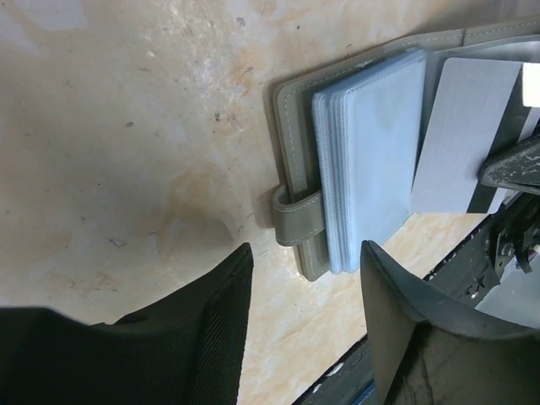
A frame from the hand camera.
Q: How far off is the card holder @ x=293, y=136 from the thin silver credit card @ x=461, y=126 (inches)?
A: roughly 4 in
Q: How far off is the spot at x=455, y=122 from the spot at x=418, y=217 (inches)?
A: roughly 3 in
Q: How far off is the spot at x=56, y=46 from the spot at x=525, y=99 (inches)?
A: roughly 7 in
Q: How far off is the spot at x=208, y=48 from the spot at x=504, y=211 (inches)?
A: roughly 12 in
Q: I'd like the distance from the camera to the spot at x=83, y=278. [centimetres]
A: roughly 13 cm
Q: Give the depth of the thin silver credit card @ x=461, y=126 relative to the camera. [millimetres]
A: roughly 172 mm
